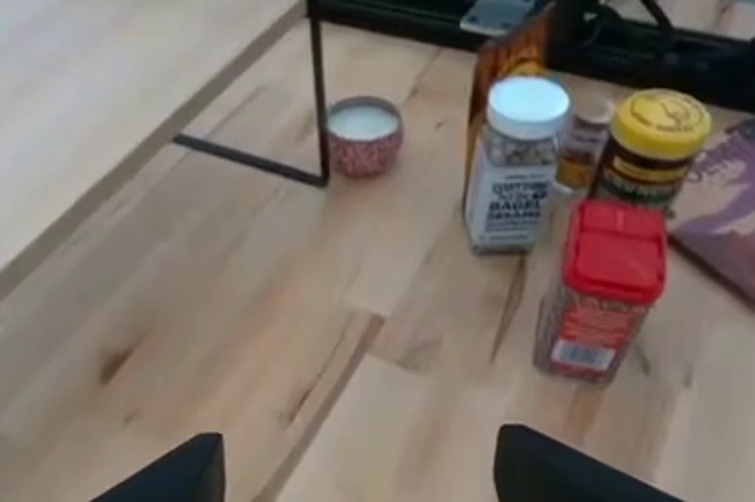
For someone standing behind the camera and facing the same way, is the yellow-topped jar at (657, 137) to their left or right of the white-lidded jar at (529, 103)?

Right

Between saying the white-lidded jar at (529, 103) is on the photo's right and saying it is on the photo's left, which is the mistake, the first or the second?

The second

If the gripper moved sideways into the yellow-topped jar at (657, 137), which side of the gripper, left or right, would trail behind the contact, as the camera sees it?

Left

